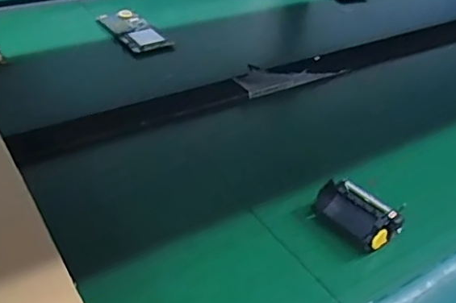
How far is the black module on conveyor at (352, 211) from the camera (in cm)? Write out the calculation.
Endpoints: (320, 188), (391, 239)
Real size ≈ 8.2 cm
Apparent size = √((391 - 320)² + (239 - 188)²) = 87 px
Focal length ≈ 540 px
Distance = focal length × real size / apparent size = 540 × 8.2 / 87 = 50.9 cm
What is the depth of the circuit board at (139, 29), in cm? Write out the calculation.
Endpoints: (96, 19), (172, 46)
Real size ≈ 11.7 cm
Apparent size = √((172 - 96)² + (46 - 19)²) = 81 px
Distance = focal length × real size / apparent size = 540 × 11.7 / 81 = 78.0 cm
